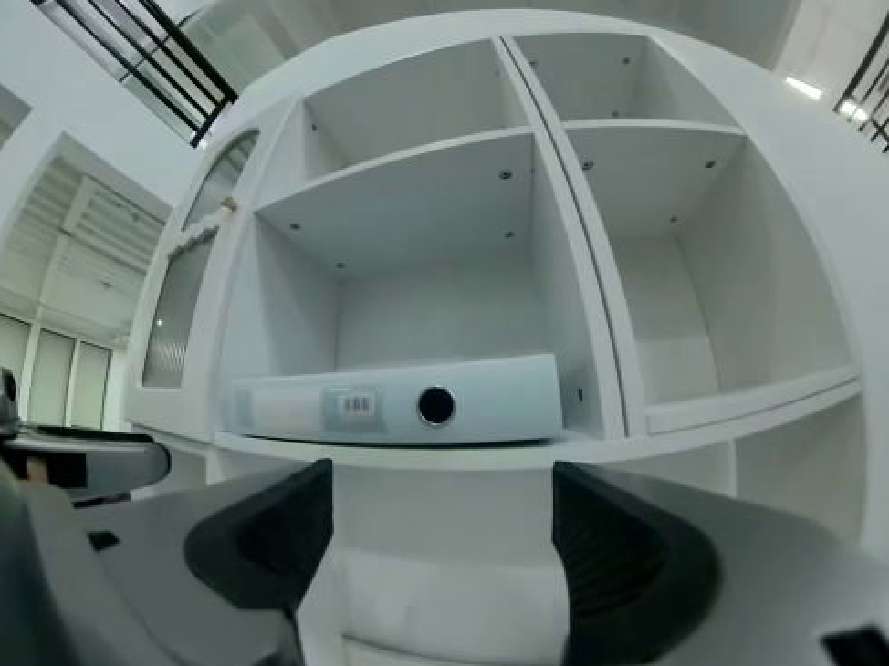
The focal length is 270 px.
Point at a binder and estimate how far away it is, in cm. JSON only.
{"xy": [400, 400], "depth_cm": 20.1}
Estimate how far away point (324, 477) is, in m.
0.08
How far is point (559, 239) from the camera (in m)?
0.24
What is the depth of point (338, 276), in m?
0.55
